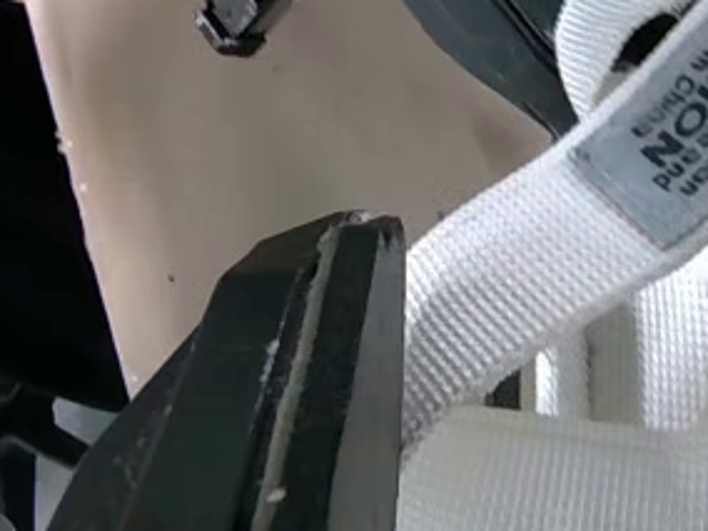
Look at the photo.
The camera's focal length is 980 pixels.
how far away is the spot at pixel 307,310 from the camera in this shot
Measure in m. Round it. 0.08
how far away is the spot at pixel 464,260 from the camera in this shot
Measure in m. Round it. 0.10
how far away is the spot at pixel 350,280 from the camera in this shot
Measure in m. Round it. 0.08
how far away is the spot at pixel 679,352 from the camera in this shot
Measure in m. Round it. 0.12
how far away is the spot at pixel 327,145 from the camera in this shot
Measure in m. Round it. 0.23
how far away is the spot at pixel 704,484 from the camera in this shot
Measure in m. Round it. 0.09
